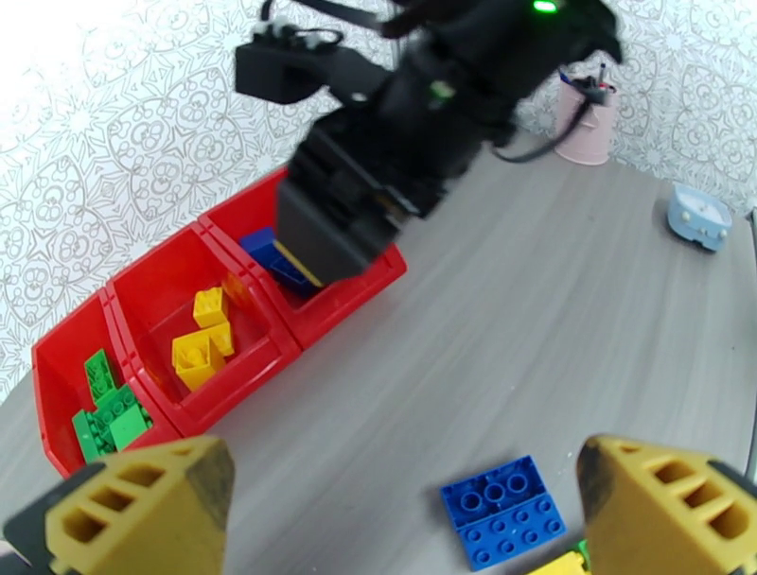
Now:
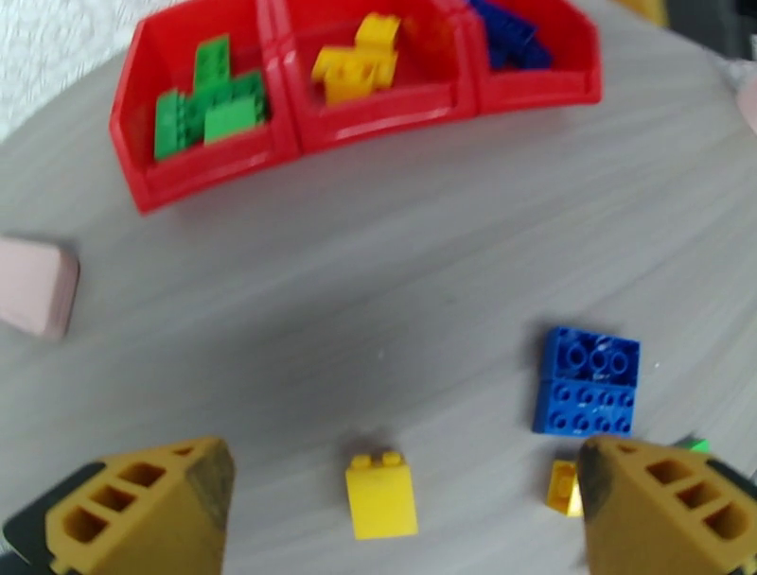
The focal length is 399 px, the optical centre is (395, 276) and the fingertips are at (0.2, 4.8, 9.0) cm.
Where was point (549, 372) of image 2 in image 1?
[453, 525]
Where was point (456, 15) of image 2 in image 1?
[246, 274]
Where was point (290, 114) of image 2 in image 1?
[163, 415]
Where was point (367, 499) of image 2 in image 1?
out of view
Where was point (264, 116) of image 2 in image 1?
[151, 416]
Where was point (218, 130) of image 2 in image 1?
[123, 438]
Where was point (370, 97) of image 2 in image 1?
[216, 375]
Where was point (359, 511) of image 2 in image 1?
out of view
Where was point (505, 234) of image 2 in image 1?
[371, 432]
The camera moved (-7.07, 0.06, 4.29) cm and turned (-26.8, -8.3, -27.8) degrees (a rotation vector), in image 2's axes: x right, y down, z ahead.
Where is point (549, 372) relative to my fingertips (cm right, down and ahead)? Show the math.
Same point in image 1: (453, 525)
Lens distortion: too large to triangulate
Depth ~ 21.2 cm
Right of the camera ~ 8.9 cm
Down from the camera ~ 5.5 cm
From the fingertips = (right, down, depth) - fingertips = (8.9, 5.5, 21.2) - (0.2, 4.8, 9.0) = (8.7, 0.7, 12.2) cm
Would closing now pinch that exact spot? no
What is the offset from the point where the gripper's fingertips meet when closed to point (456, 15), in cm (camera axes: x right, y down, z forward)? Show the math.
Same point in image 1: (246, 274)
Lens distortion: too large to triangulate
Depth ~ 21.7 cm
Right of the camera ~ 4.1 cm
Down from the camera ~ -17.3 cm
From the fingertips = (right, down, depth) - fingertips = (4.1, -17.3, 21.7) - (0.2, 4.8, 9.0) = (3.9, -22.1, 12.7) cm
Would closing now pinch that exact spot? no
